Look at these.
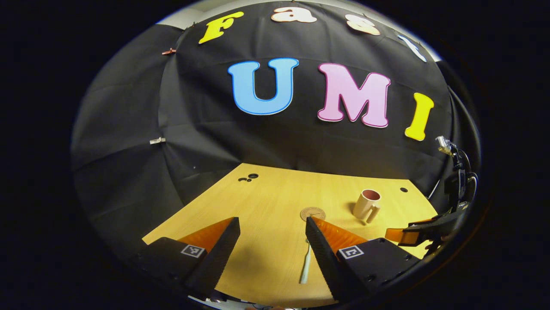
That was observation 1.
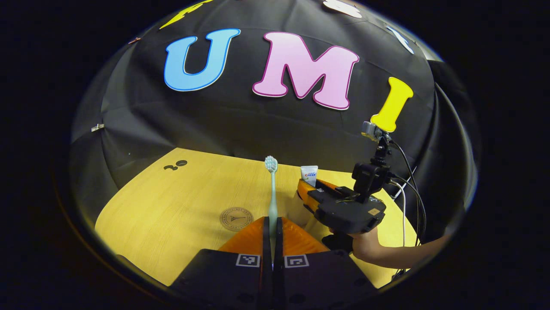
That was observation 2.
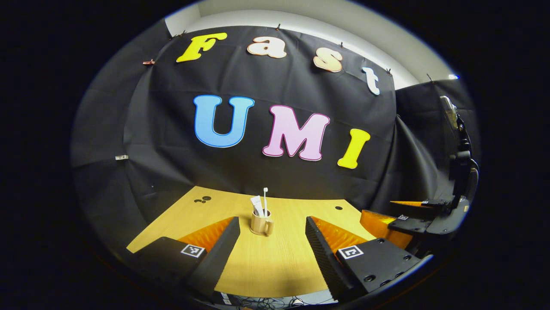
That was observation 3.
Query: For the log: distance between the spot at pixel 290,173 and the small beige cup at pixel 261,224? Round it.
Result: 41 cm
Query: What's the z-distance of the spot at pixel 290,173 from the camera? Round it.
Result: 82 cm
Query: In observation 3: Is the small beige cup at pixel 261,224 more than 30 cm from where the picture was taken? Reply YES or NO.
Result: YES
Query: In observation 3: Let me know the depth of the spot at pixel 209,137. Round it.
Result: 68 cm
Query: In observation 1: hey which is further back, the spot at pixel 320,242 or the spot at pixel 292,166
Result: the spot at pixel 292,166
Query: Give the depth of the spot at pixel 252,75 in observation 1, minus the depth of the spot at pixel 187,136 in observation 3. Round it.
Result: -14 cm
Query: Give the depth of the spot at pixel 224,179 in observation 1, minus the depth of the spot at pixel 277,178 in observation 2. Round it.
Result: 10 cm
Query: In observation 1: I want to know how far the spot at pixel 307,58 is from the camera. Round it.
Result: 44 cm
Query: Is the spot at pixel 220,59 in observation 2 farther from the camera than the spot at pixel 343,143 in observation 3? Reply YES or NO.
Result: NO
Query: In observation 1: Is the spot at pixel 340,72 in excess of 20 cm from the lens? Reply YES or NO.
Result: YES
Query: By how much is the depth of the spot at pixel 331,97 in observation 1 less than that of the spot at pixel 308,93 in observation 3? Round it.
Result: 18 cm
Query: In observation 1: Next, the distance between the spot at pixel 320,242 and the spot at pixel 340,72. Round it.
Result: 66 cm
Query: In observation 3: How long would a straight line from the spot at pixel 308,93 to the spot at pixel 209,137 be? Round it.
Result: 62 cm
